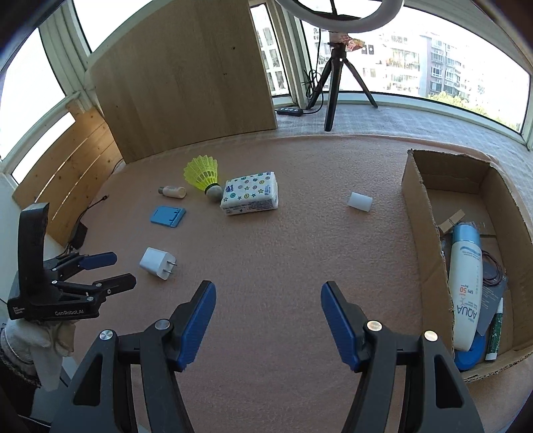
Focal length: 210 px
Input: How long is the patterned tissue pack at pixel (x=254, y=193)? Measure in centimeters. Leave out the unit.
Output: 7.6
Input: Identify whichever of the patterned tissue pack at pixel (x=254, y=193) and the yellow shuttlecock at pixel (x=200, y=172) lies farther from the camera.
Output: yellow shuttlecock
